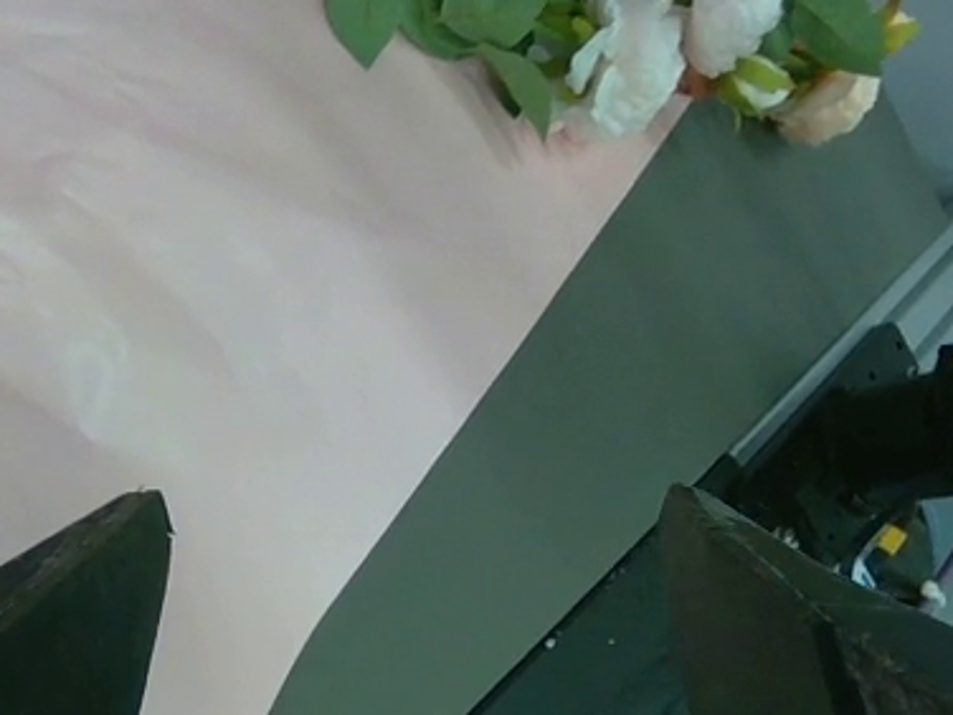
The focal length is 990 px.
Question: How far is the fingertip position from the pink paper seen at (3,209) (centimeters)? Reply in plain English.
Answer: The distance separating the pink paper seen at (3,209) from the fingertips is 21.6 cm.

